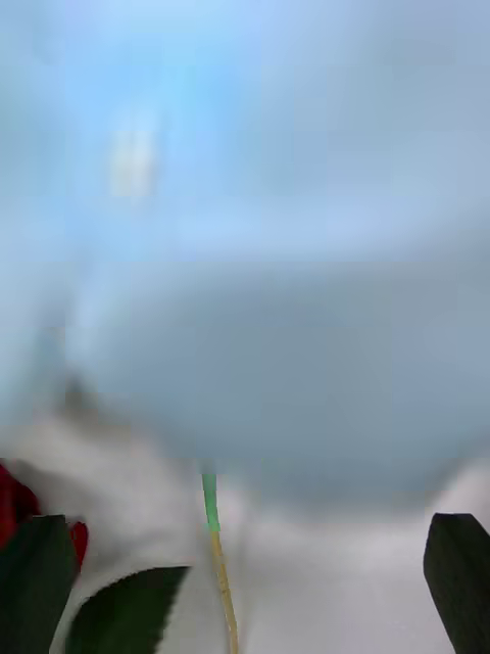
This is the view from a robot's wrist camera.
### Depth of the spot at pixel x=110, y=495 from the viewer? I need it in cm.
Its depth is about 14.0 centimeters.

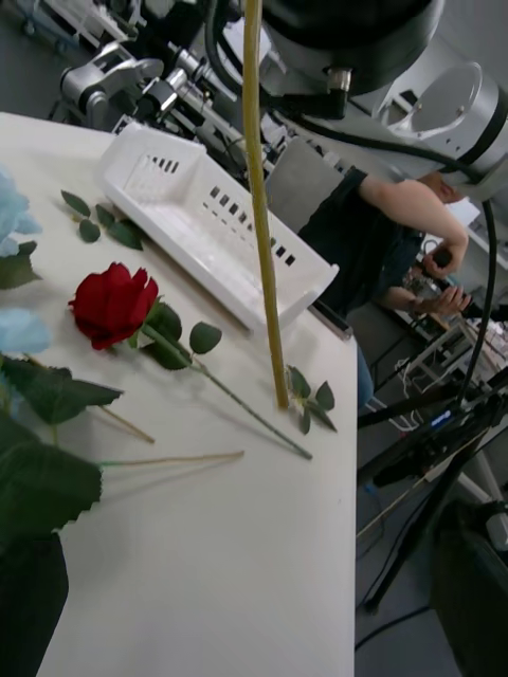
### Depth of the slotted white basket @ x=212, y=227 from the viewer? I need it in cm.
Its depth is about 81.7 centimeters.

